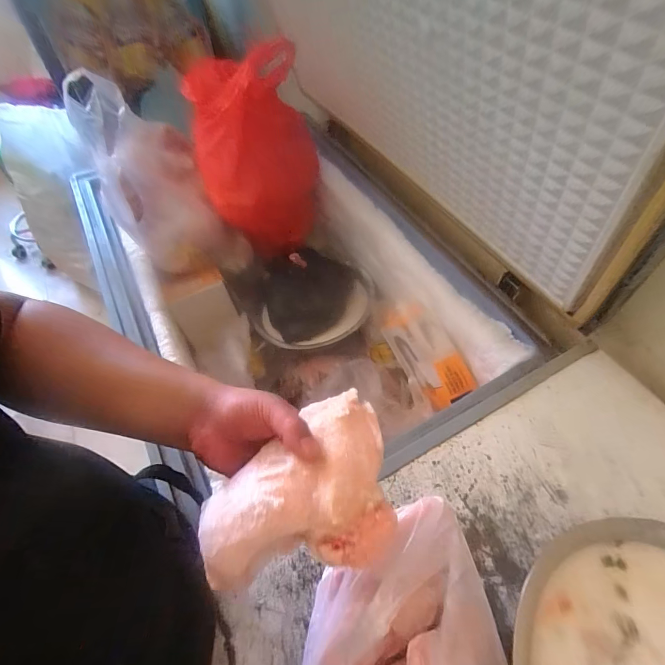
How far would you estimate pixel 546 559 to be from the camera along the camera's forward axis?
0.387 m

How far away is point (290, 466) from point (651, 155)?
0.472 m

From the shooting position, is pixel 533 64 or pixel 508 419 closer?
pixel 533 64

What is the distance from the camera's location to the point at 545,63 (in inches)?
16.75

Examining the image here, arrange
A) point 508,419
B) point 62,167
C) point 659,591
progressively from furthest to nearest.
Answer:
point 62,167, point 508,419, point 659,591

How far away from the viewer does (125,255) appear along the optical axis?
88.4cm

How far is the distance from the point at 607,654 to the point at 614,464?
0.910 ft

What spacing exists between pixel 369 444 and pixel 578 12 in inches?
18.12

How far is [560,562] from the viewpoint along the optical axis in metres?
0.384

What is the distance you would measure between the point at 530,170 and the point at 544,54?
144 millimetres

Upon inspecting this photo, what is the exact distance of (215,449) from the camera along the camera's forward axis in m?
0.322

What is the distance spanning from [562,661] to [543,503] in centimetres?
19.1

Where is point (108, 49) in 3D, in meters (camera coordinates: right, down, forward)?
(-0.613, -0.773, 1.012)

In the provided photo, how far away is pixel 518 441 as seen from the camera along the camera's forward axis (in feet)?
1.791

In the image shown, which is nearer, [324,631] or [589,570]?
[324,631]

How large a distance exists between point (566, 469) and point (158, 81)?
127.5 centimetres

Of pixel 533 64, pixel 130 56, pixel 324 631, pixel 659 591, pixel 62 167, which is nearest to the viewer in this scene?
pixel 324 631

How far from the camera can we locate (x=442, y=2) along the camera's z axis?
48.9 centimetres

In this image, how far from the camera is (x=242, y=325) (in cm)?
105.0

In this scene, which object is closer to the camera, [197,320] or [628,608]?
[628,608]

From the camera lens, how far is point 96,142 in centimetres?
87.4

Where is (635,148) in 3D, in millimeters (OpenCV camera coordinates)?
(322, -196, 393)

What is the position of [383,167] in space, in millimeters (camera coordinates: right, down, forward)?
(131, -426, 955)
